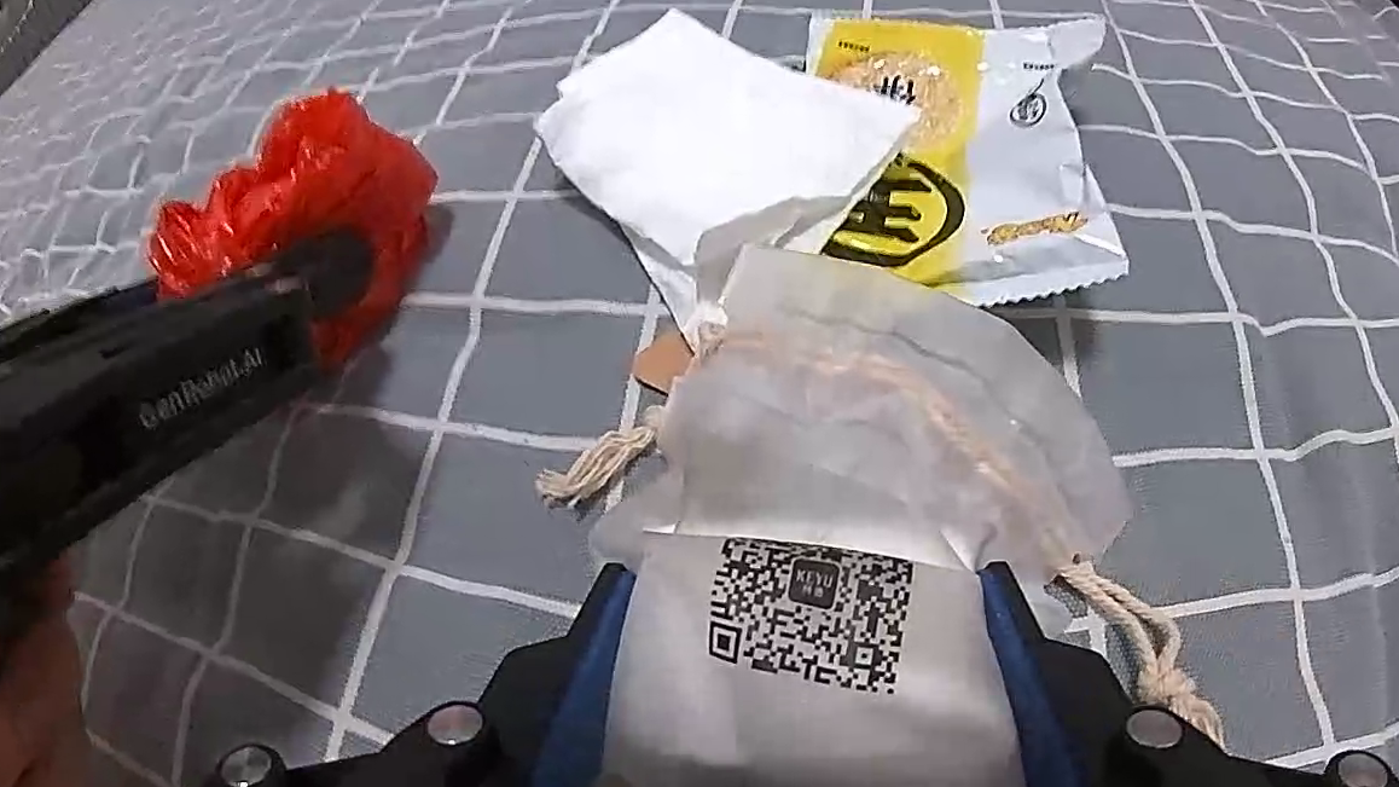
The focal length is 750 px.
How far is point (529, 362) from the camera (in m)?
0.17
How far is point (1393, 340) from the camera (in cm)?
17.0
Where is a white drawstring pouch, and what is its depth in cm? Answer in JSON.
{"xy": [870, 438], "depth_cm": 12.0}
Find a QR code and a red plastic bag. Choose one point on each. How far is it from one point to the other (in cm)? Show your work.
QR code: at (817, 613), depth ≈ 9.8 cm
Red plastic bag: at (326, 166), depth ≈ 14.0 cm
Difference in the image plane ≈ 14.0 cm
Depth difference = 14.0 - 9.8 = 4.2 cm
Straight-line distance = sqrt(difference in the image plane^2 + depth difference^2) = sqrt(14.0^2 + 4.2^2) = 14.6 cm
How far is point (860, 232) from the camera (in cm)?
17.0
